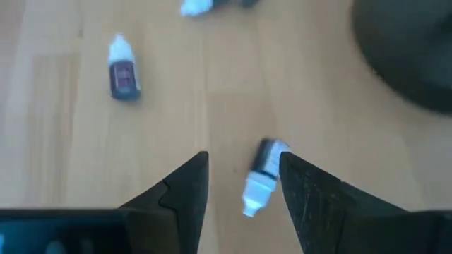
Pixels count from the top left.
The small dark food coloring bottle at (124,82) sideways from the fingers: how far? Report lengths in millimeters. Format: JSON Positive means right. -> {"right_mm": -77}
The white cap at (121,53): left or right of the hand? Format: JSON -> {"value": "left"}
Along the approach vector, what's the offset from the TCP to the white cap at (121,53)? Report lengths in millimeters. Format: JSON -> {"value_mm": 69}
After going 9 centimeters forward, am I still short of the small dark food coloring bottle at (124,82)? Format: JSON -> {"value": false}
